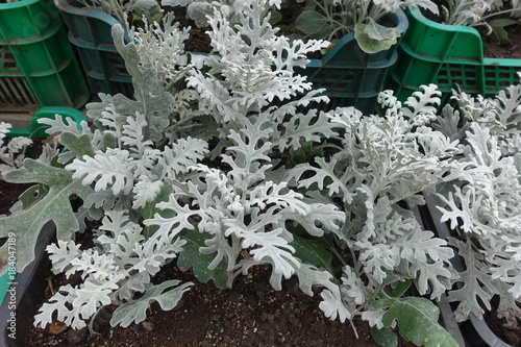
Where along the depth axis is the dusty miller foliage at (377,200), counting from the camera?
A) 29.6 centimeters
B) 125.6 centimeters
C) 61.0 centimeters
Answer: C
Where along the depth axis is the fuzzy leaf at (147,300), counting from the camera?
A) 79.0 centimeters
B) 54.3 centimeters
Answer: B
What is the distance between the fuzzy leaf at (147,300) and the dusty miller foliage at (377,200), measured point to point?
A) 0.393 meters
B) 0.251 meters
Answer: B
